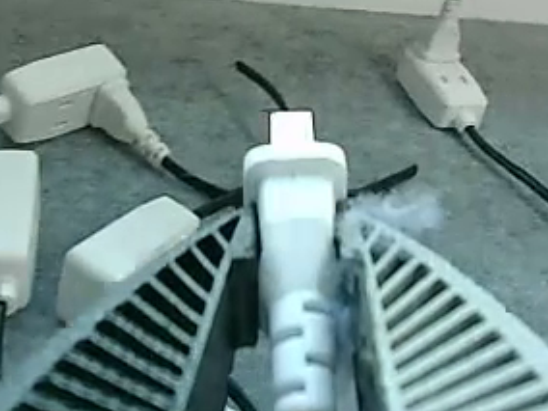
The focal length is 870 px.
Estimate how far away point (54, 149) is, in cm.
36.6
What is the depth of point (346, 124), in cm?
43.7
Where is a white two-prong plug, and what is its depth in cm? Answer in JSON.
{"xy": [433, 76], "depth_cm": 47.3}
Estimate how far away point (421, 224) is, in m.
0.380
